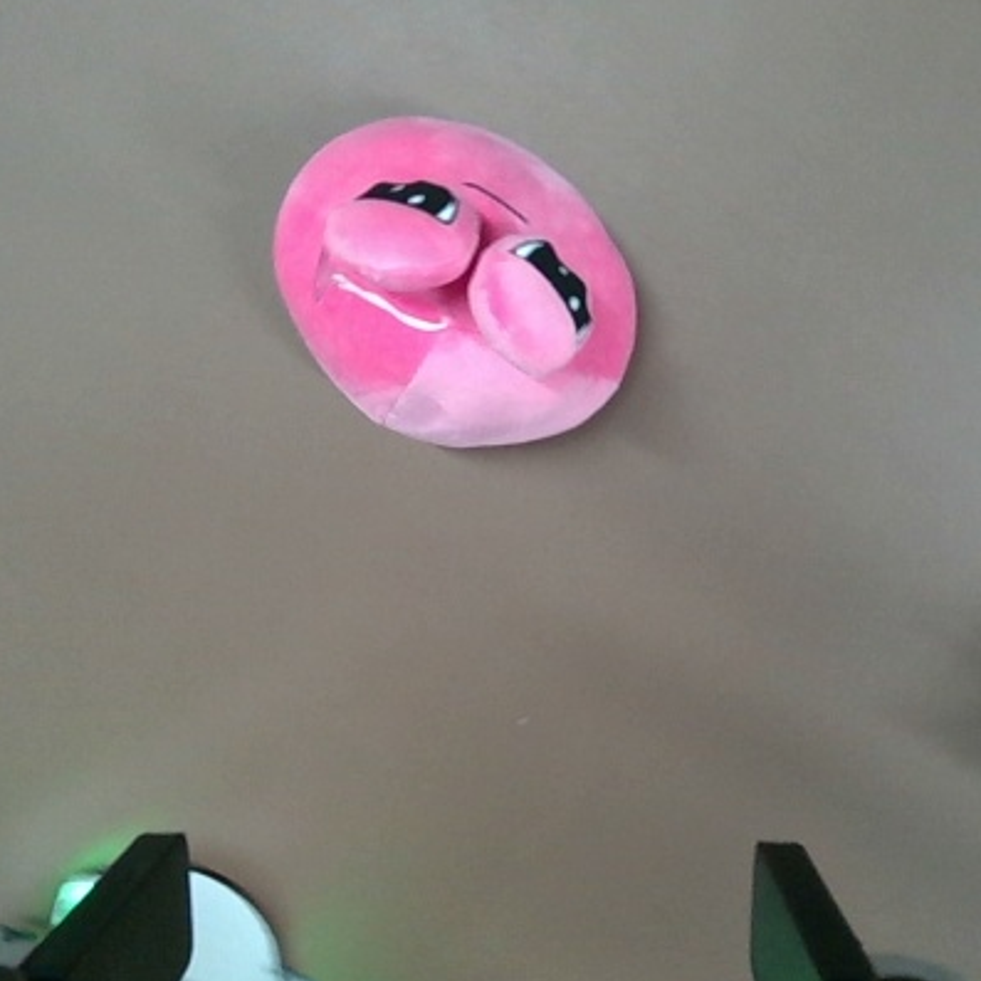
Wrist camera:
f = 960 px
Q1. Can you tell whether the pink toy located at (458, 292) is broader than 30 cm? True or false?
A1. False.

